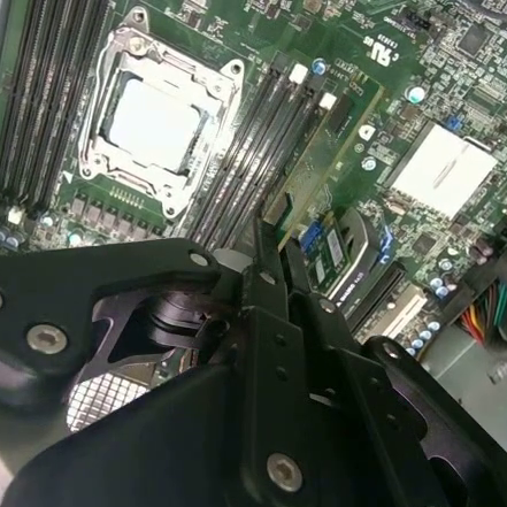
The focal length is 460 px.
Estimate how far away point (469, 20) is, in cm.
22.7
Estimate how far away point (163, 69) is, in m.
0.242
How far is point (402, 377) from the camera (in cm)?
11.5
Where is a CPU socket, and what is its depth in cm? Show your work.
Position in the image: (161, 112)
Opposite edges: (122, 182), (184, 55)
Size in pixels = √((184 − 122)² + (182 − 55)²) = 141 px
Physical size ≈ 8.2 cm
Distance = focal length × physical size ÷ size in pixels = 460 × 8.2 ÷ 141 = 26.8 cm
